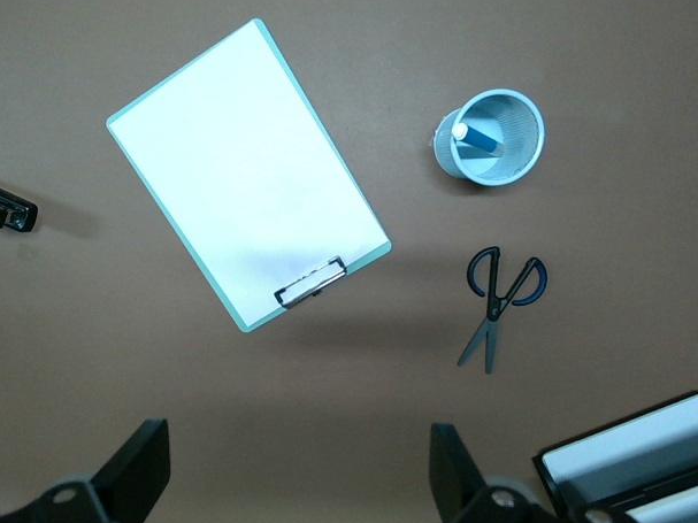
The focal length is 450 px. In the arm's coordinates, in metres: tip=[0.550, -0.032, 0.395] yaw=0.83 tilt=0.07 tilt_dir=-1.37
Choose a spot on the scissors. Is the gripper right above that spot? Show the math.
Scissors: at (493, 309)
Spot straight below the gripper: (333, 266)
Gap right in the image ≈ 0.198 m
Gap up in the image ≈ -0.057 m
Image right, in the arm's axes = (cos(yaw), sin(yaw)) = (cos(0.83), sin(0.83)) = (0.675, 0.738)
Image up, in the arm's axes = (-sin(yaw), cos(yaw)) = (-0.738, 0.675)
Move = gap right × image right + gap up × image up = 0.198 × (0.675, 0.738) + (-0.057) × (-0.738, 0.675) = (0.176, 0.108) m
New position = tip + move = (0.550, -0.032) + (0.176, 0.108) = (0.726, 0.076) m
Length of the move = √(0.176² + 0.108²) = 0.206 m
Lined up (within 0.02 m)? 0.206 ≥ 0.02, so no
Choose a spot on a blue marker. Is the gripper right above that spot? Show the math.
Blue marker: at (476, 136)
Spot straight below the gripper: (333, 266)
Gap right in the image ≈ 0.145 m
Gap up in the image ≈ 0.142 m
Image right, in the arm's axes = (cos(yaw), sin(yaw)) = (cos(0.83), sin(0.83)) = (0.675, 0.738)
Image up, in the arm's axes = (-sin(yaw), cos(yaw)) = (-0.738, 0.675)
Move = gap right × image right + gap up × image up = 0.145 × (0.675, 0.738) + 0.142 × (-0.738, 0.675) = (-0.007, 0.203) m
New position = tip + move = (0.550, -0.032) + (-0.007, 0.203) = (0.543, 0.171) m
Length of the move = √((-0.007)² + 0.203²) = 0.203 m
Lined up (within 0.02 m)? 0.203 ≥ 0.02, so no
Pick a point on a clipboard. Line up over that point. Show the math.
Clipboard: at (243, 168)
Spot straight below the gripper: (333, 266)
Gap right in the image ≈ -0.108 m
Gap up in the image ≈ 0.119 m
Image right, in the arm's axes = (cos(yaw), sin(yaw)) = (cos(0.83), sin(0.83)) = (0.675, 0.738)
Image up, in the arm's axes = (-sin(yaw), cos(yaw)) = (-0.738, 0.675)
Move = gap right × image right + gap up × image up = -0.108 × (0.675, 0.738) + 0.119 × (-0.738, 0.675) = (-0.161, 0.001) m
New position = tip + move = (0.550, -0.032) + (-0.161, 0.001) = (0.389, -0.031) m
Length of the move = √((-0.161)² + 0.001²) = 0.161 m
Already lined up (within 0.02 m)? 0.161 ≥ 0.02, so no
